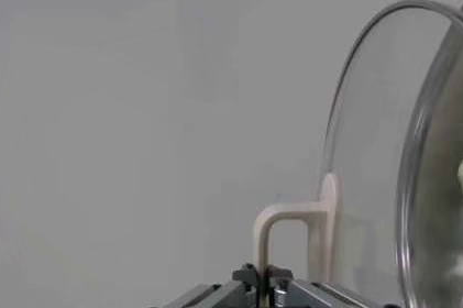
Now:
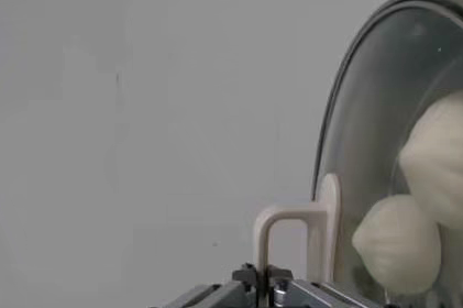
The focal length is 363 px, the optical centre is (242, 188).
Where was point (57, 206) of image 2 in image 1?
[129, 137]
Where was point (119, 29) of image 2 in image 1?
out of view
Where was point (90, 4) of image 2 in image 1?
out of view
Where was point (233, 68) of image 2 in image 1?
[319, 14]
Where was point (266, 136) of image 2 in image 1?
[344, 87]
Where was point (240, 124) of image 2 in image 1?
[319, 72]
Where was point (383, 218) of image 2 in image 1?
out of view
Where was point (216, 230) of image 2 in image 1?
[283, 177]
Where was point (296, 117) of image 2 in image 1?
[376, 70]
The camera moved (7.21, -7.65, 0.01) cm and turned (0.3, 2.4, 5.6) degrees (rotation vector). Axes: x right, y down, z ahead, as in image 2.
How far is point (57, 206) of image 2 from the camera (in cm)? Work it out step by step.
Match in image 1: (129, 137)
Lens distortion: small
With the camera's turn undone = (129, 137) rotated by (-0.3, -2.4, -5.6) degrees = (108, 150)
Disparity in y = 150 - 206 = -56 px
Pixels from centre = 150 - 188 = -38 px
Depth = (focal length * move down - pixels from centre * move ahead) / disparity = (363 * (-7.65) - (-38) * 0.01) / (-56) = (-2776.95 - (-0.38)) / (-56) = -2776.57 / (-56) = 49.6 cm
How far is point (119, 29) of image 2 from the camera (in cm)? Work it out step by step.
Match in image 1: out of view, so can't triangulate
Depth by eye ≈ 47.5 cm
